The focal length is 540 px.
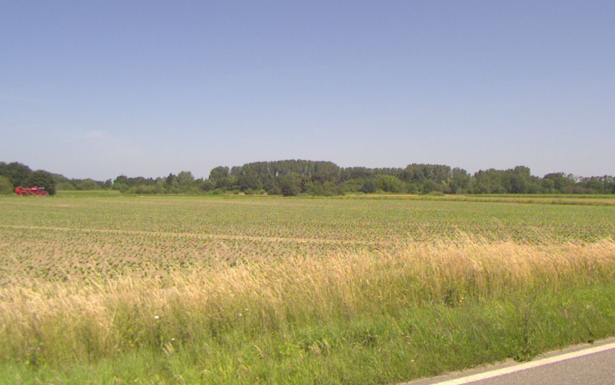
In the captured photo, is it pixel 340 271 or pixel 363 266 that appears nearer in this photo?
pixel 340 271

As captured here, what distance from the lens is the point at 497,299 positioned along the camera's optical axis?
6.80m

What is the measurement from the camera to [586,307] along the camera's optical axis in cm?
637

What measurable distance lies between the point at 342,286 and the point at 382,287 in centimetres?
55

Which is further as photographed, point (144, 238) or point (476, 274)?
point (144, 238)

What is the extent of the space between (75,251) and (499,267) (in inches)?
720

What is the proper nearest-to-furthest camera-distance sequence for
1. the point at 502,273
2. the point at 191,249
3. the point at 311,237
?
1. the point at 502,273
2. the point at 191,249
3. the point at 311,237

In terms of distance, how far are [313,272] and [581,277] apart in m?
4.60

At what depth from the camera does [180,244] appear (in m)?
24.4

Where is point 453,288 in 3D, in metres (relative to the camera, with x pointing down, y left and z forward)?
(1.22, -1.95, 7.25)

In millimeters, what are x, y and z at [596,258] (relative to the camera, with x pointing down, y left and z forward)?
(1080, -4954, 9241)

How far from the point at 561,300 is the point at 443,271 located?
1.54 m

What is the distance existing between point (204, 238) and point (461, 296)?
2268 centimetres

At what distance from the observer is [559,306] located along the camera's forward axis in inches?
264

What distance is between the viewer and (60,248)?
23007mm

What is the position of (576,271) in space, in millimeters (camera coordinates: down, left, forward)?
(1239, -4451, 8926)

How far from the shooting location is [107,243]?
25.9 meters

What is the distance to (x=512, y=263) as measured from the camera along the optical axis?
26.9ft

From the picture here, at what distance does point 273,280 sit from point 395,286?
1.74 m

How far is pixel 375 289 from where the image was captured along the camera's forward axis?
705 centimetres

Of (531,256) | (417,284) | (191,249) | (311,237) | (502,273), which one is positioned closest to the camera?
(417,284)

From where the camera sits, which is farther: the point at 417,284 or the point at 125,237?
the point at 125,237

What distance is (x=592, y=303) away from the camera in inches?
259
